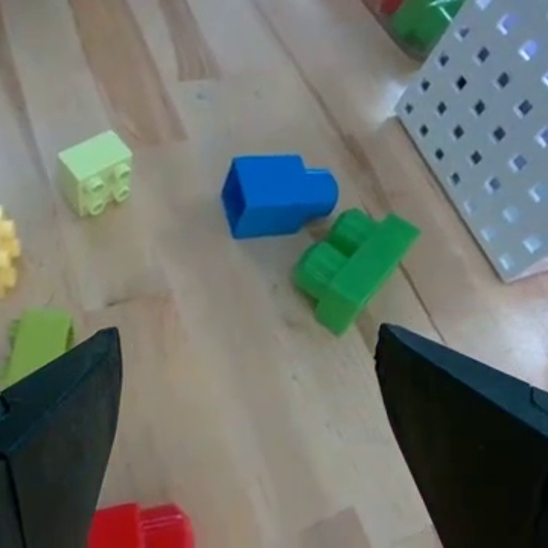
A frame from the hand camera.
Input: Picture the camera frozen in place: which way must the yellow-green brick located at (96, 160) move to reach the horizontal centre of the image?
a: right b: left
Output: a
Input: Fingers open to 20 mm. Is the green brick located at (346, 265) narrow enough for them?
a: Yes b: No
Output: b
Input: From the viewpoint of the camera, is the green brick located at (346, 265) to the right or left of the yellow-green brick located at (96, 160)?
a: right b: left
Output: a
